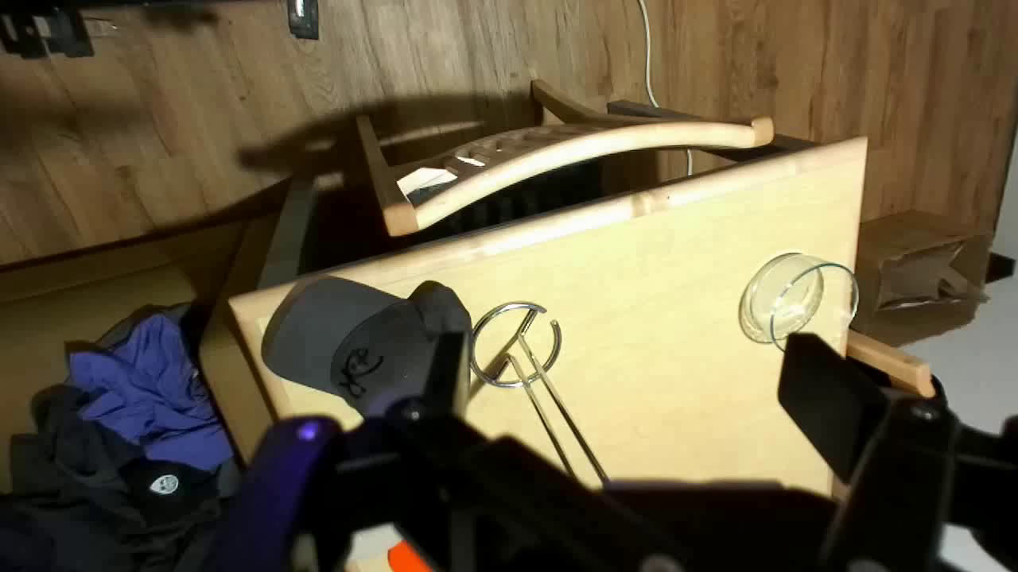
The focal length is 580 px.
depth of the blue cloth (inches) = 35.0
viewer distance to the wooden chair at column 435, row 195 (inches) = 23.8
